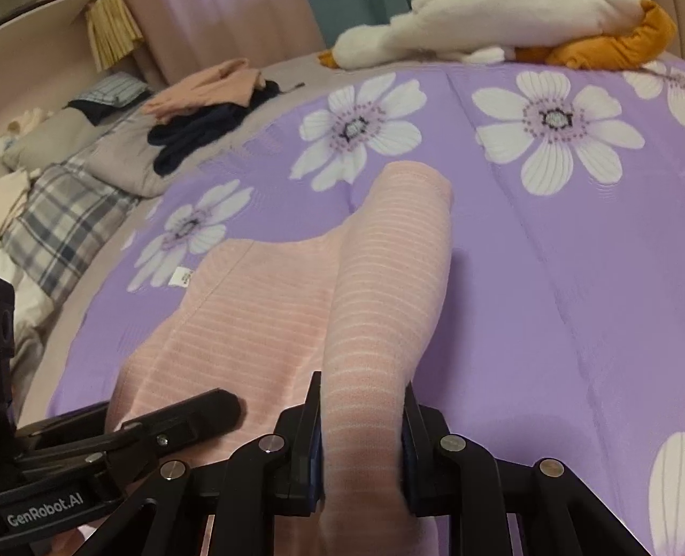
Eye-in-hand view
Query: Compute the depth of the spot at pixel <603, 272> in camera coordinates. [millimetres] Number only.
Result: 199
Query: How far does the camera sit from the sheet near <602, 261>, in millimetres? Number only.
Result: 205
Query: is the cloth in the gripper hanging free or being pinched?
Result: it's pinched between the jaws, with part of it bunched into an upright fold.
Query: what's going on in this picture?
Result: black grippers are handling a pink striped garment over a bed with a purple floral cover, with other clothes and pillows piled around the edges.
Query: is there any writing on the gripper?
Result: yes, it says genrobot.ai
